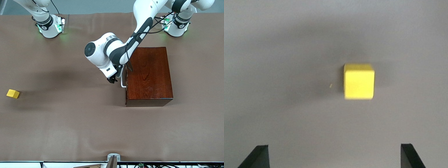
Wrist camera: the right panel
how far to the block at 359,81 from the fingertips 23.0 cm
